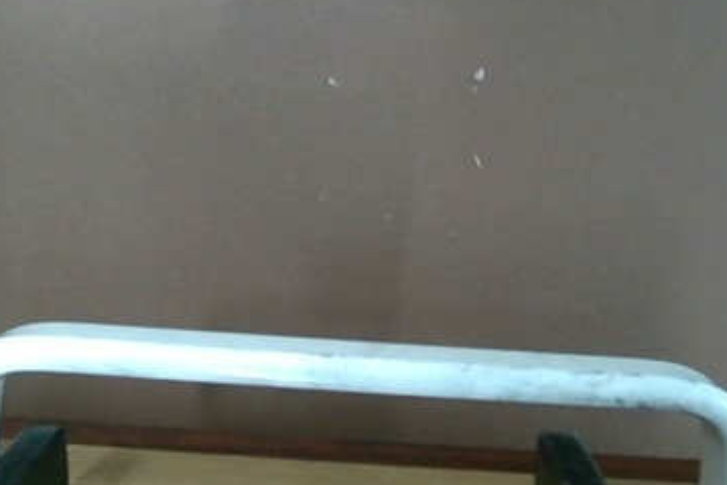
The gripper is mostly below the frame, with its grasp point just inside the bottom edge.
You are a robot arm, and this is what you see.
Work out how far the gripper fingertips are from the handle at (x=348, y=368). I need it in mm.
24
